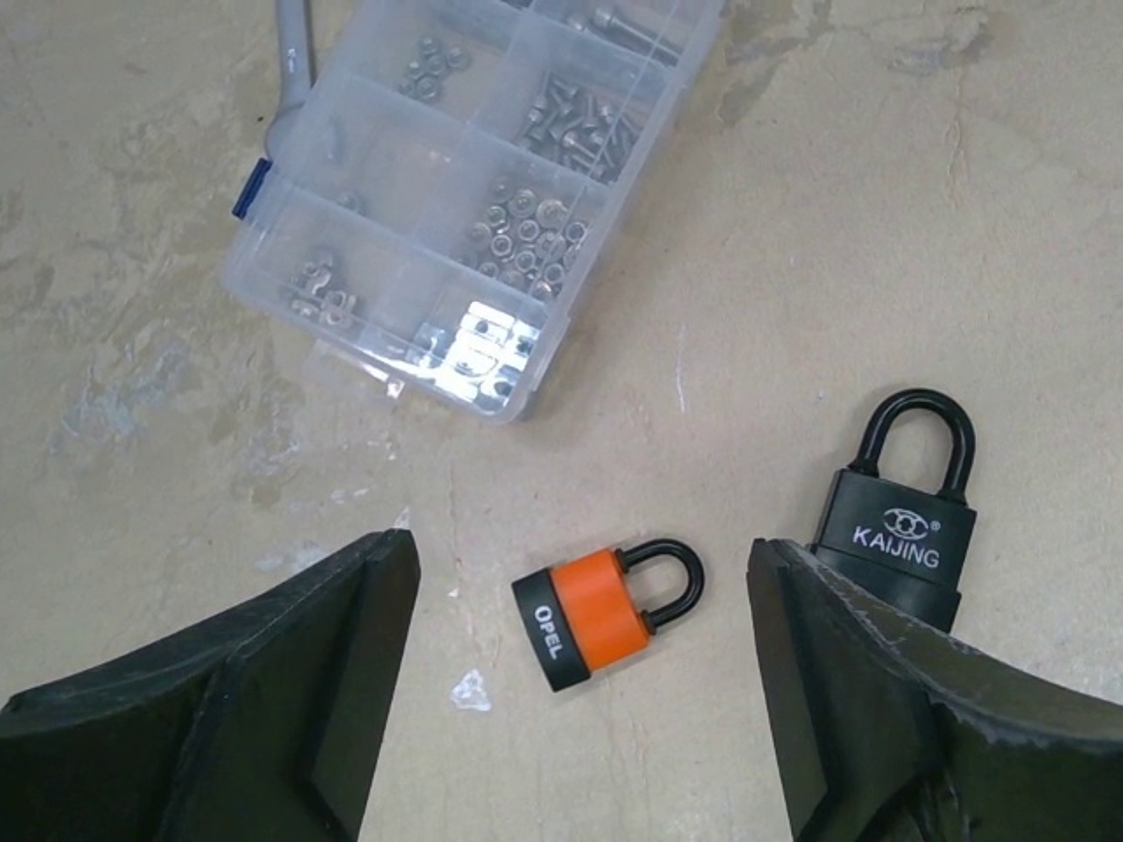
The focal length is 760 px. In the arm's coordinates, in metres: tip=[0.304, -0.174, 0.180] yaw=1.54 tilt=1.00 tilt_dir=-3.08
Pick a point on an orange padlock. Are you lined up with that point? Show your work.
Orange padlock: at (590, 630)
Spot straight below the gripper: (652, 546)
Gap right in the picture ≈ -0.022 m
Gap up in the picture ≈ -0.032 m
Picture right, in the arm's axes = (cos(yaw), sin(yaw)) = (cos(1.54), sin(1.54)) = (0.031, 1.000)
Picture up, in the arm's axes = (-sin(yaw), cos(yaw)) = (-1.000, 0.031)
Move = gap right * picture right + gap up * picture up = -0.022 * (0.031, 1.000) + (-0.032) * (-1.000, 0.031) = (0.031, -0.023) m
Goal = tip + move = (0.304, -0.174) + (0.031, -0.023) = (0.335, -0.197) m
Length of the move = sqrt(0.031^2 + (-0.023)^2) = 0.039 m
Lined up (within 0.02 m)? 0.039 >= 0.02, so no
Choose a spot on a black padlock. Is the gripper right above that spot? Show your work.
Black padlock: at (895, 530)
Spot straight below the gripper: (652, 546)
Gap right in the picture ≈ 0.091 m
Gap up in the picture ≈ 0.006 m
Picture right, in the arm's axes = (cos(yaw), sin(yaw)) = (cos(1.54), sin(1.54)) = (0.031, 1.000)
Picture up, in the arm's axes = (-sin(yaw), cos(yaw)) = (-1.000, 0.031)
Move = gap right * picture right + gap up * picture up = 0.091 * (0.031, 1.000) + 0.006 * (-1.000, 0.031) = (-0.003, 0.091) m
Goal = tip + move = (0.304, -0.174) + (-0.003, 0.091) = (0.301, -0.083) m
Length of the move = sqrt((-0.003)^2 + 0.091^2) = 0.091 m
Lined up (within 0.02 m)? 0.091 >= 0.02, so no
